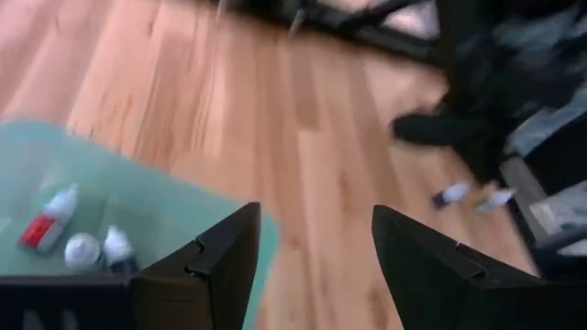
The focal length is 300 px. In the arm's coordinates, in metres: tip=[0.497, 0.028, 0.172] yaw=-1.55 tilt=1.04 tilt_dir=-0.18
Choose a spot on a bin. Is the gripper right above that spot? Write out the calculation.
Bin: pixel (63, 228)
Going straight down, the gripper lands at: (241, 313)
Offset right in the image ≈ -0.141 m
Offset up in the image ≈ 0.046 m
Image right, in the arm's axes = (cos(yaw), sin(yaw)) = (cos(-1.55), sin(-1.55)) = (0.021, -1.000)
Image up, in the arm's axes = (-sin(yaw), cos(yaw)) = (1.000, 0.021)
Move = offset right · image right + offset up · image up = -0.141 · (0.021, -1.000) + 0.046 · (1.000, 0.021) = (0.043, 0.142) m
Target = tip + move = (0.497, 0.028) + (0.043, 0.142) = (0.540, 0.170) m
Length of the move = √(0.043² + 0.142²) = 0.148 m
Lined up (within 0.02 m)? 0.148 ≥ 0.02, so no
